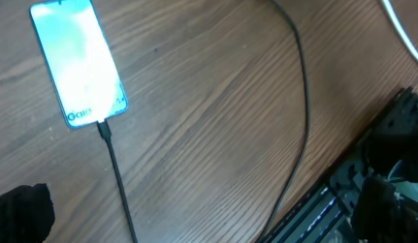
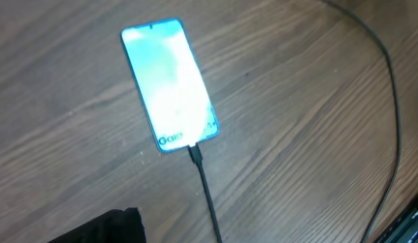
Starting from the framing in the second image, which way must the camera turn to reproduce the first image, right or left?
right
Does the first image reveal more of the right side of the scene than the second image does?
yes
